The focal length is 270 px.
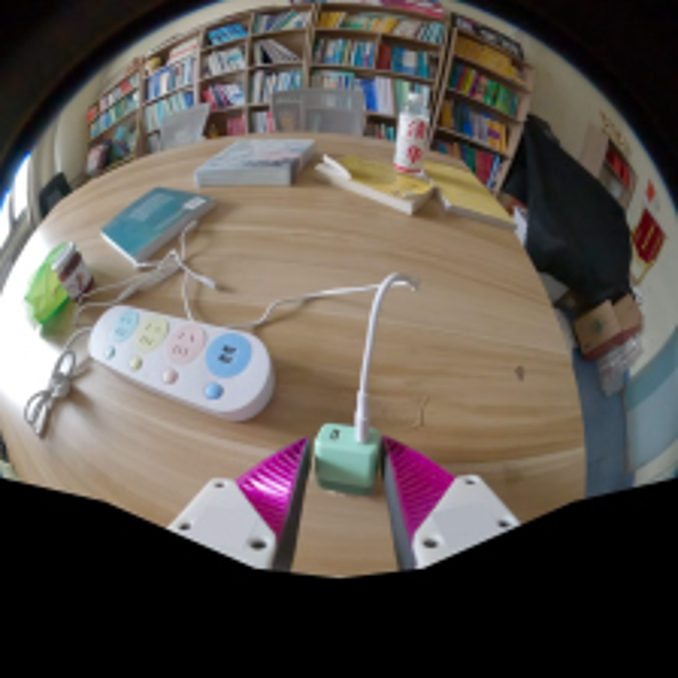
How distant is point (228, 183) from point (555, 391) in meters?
0.632

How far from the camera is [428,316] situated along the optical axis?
28.2cm

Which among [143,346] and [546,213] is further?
[546,213]

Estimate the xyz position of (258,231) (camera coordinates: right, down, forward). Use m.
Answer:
(-0.114, -0.151, 0.341)

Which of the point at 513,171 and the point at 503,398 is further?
the point at 513,171

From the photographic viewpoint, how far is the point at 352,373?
0.781 ft

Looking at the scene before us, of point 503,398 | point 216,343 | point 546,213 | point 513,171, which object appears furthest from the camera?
point 513,171

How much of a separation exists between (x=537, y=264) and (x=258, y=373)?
66.04 inches

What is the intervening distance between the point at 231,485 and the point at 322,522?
0.114m

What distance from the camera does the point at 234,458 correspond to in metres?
0.187

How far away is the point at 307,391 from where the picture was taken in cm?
22.5

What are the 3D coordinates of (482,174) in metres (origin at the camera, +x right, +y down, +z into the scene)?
(1.016, -1.169, 1.390)

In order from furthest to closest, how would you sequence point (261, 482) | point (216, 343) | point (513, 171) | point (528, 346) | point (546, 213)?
point (513, 171), point (546, 213), point (528, 346), point (216, 343), point (261, 482)

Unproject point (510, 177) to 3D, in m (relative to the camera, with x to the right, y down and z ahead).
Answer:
(1.199, -1.137, 1.286)

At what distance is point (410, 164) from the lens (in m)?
0.440

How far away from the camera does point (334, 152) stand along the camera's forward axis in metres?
0.545

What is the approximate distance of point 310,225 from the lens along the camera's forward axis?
35.5 cm

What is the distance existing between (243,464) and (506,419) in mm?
251

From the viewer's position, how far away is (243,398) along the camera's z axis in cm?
18.5

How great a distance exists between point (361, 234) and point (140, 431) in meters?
0.362

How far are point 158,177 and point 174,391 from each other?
2.247ft

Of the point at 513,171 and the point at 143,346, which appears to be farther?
the point at 513,171

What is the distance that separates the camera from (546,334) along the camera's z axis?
289 millimetres
